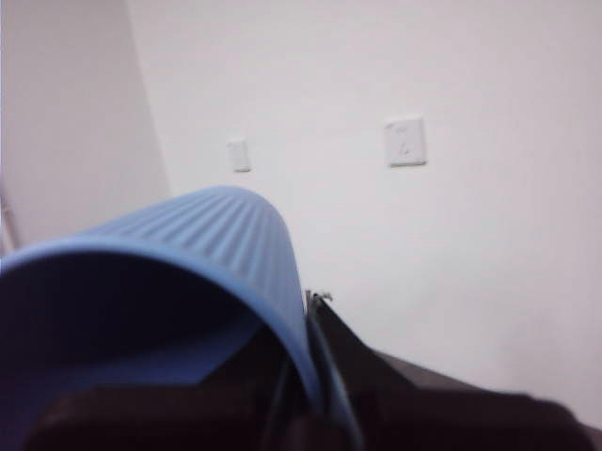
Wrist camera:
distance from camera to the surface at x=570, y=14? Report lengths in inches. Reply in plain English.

The distance between the lens and the surface at x=570, y=14 is 23.0 inches.

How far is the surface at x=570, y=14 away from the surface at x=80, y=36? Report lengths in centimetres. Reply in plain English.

The surface at x=570, y=14 and the surface at x=80, y=36 are 113.3 centimetres apart.

